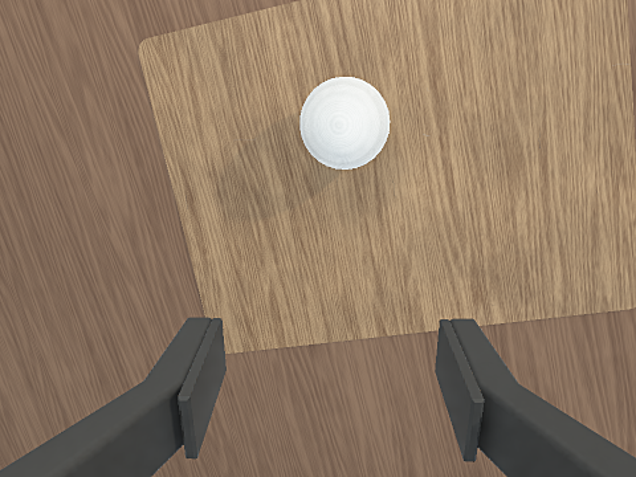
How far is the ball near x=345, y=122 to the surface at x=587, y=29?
192 mm.

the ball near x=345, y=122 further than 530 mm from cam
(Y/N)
N.

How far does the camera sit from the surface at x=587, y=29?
354 mm.

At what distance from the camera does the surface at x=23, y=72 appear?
434 mm.

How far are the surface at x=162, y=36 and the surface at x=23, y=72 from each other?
135 mm.

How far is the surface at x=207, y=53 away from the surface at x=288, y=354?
271 mm.

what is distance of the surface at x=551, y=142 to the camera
376 mm.

